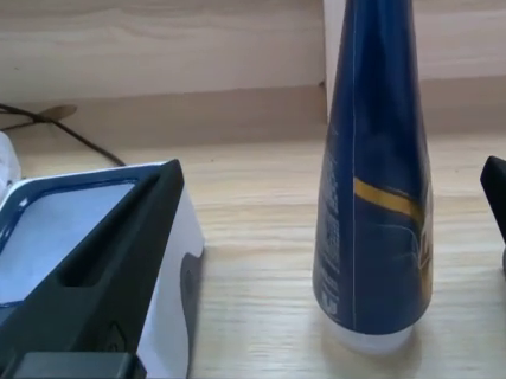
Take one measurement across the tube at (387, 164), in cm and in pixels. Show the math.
Actual size: about 3.4 cm
Edges: (322, 164), (429, 164)
Size in pixels = 429 - 322 = 107 px
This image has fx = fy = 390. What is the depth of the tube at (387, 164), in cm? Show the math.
Distance from the camera = focal length * actual size / size in pixels = 390 * 3.4 / 107 = 12.4 cm
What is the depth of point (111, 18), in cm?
43.9
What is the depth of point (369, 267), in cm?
14.0
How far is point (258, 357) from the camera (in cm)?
19.8
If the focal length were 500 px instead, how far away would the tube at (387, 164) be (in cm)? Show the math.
Distance from the camera = focal length * actual size / size in pixels = 500 * 3.4 / 107 = 15.9 cm
